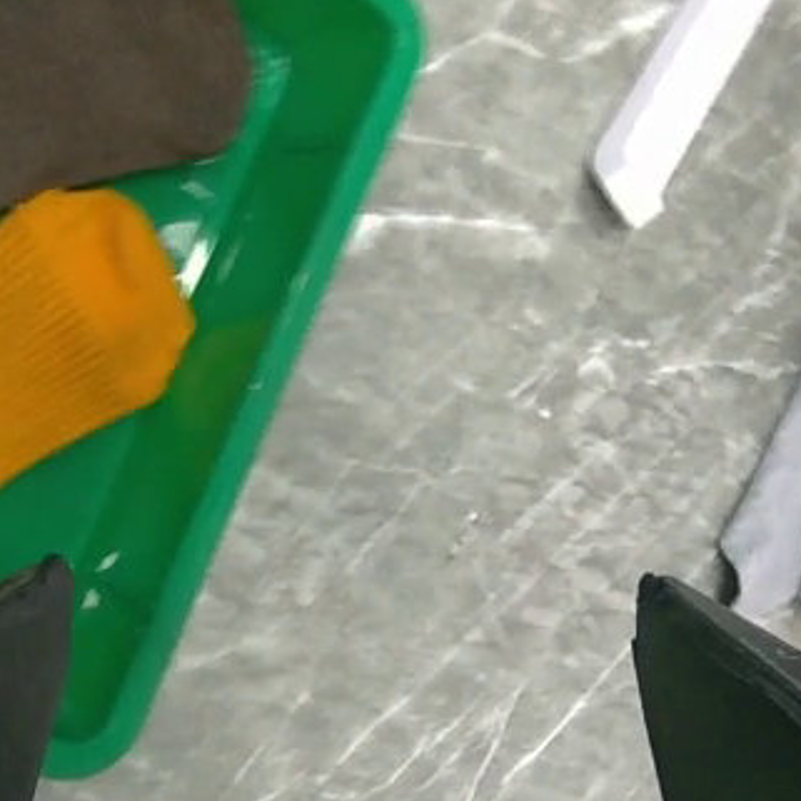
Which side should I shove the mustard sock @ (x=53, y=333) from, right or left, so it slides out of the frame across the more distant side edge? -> Left
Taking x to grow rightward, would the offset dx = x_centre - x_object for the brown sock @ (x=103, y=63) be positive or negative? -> Positive
